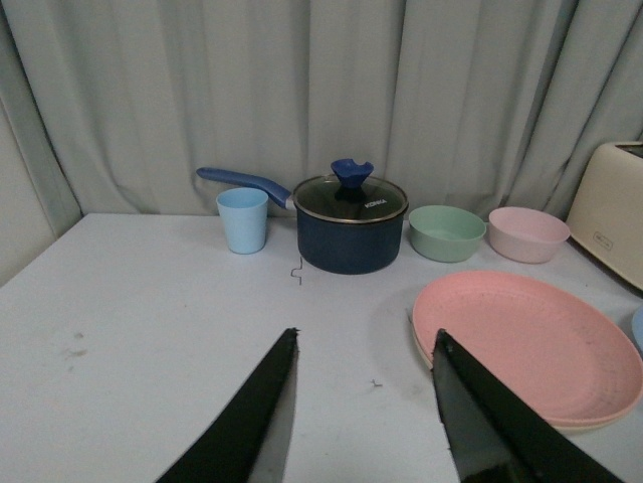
required lateral move for the pink plate at 546,342	Right.
remaining gripper advance to the pot at 345,247	396 millimetres.
the pink plate at 546,342 height off gripper centerline, wrist view	251 millimetres down.
forward end effector travel left to the pink plate at 546,342	261 millimetres.
